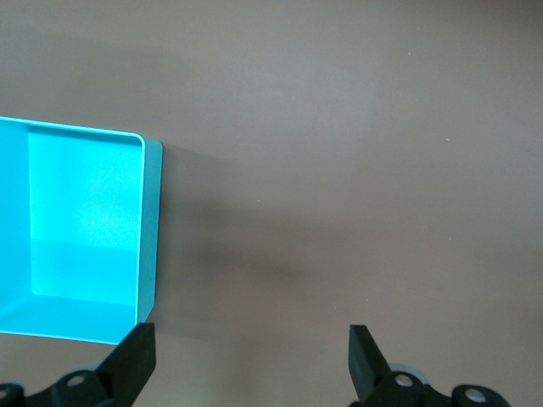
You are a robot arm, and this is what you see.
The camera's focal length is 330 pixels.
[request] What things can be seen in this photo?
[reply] A blue bin and two black gripper fingers
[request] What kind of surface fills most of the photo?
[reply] It is a plain, smooth grey-brown surface.
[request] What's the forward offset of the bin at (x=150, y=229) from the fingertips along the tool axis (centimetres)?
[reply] Looks like 35.9 centimetres.
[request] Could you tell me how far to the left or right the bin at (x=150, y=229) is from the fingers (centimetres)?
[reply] Looks like 18.7 centimetres to the left.
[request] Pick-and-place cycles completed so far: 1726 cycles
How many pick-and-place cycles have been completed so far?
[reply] So far, 1726 cycles have been completed.
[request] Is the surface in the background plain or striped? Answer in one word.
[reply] Plain
